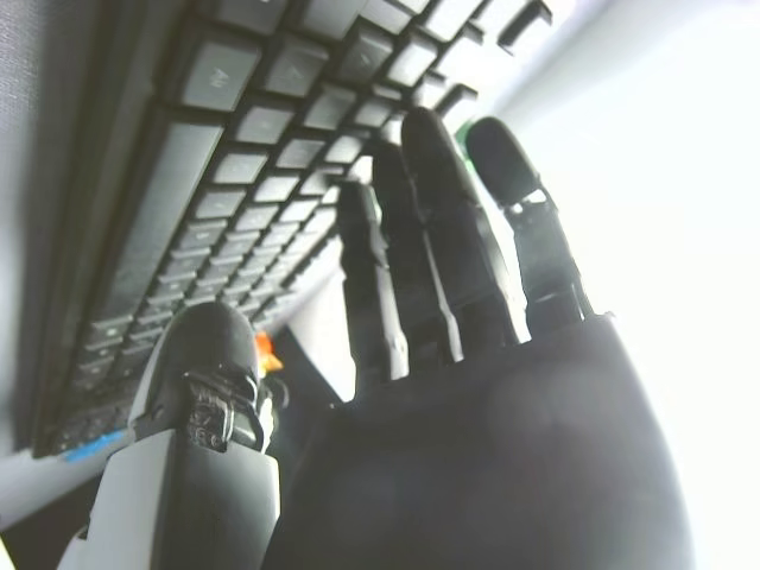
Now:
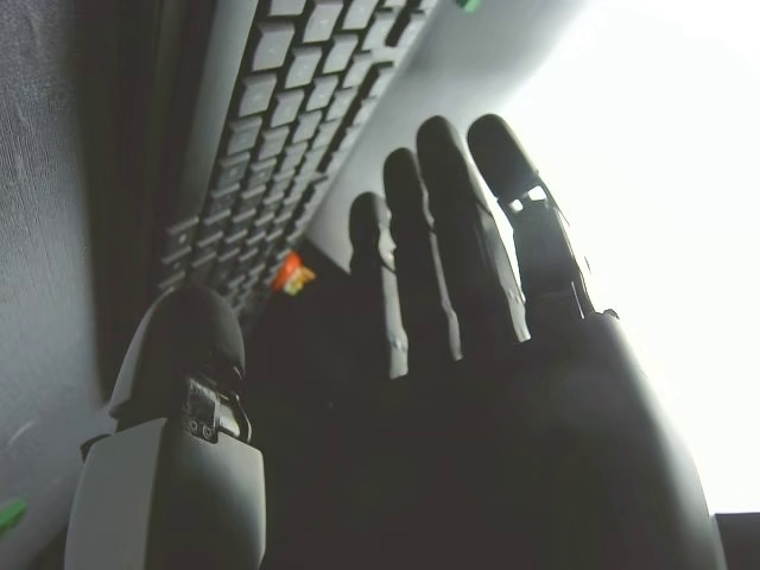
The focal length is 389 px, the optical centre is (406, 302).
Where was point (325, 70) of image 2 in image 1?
[303, 192]
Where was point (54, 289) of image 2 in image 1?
out of view
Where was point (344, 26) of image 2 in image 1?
[324, 161]
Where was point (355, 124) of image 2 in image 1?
[338, 238]
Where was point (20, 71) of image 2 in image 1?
out of view
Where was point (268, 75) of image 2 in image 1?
[235, 188]
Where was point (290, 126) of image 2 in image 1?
[260, 232]
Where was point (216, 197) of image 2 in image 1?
[164, 281]
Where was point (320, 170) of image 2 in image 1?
[297, 270]
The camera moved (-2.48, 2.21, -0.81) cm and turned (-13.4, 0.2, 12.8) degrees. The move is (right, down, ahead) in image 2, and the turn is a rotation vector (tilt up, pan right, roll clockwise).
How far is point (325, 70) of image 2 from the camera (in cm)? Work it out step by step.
In image 1: (303, 192)
Lens distortion: small
Corrected for the turn = (303, 192) rotated by (13.4, -0.2, -12.8) degrees = (257, 115)
Disparity in x = 257 - 325 = -68 px
Pixels from centre = 257 - 406 = -149 px
Depth = (focal length * move right - pixels from centre * move ahead) / disparity = (389 * (-2.48) - (-149) * (-0.81)) / (-68) = (-964.72 - 120.69) / (-68) = -1085.41 / (-68) = 16.0 cm
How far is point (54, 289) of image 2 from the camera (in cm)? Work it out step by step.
In image 1: out of view, so can't triangulate
Depth by eye ≈ 16.2 cm
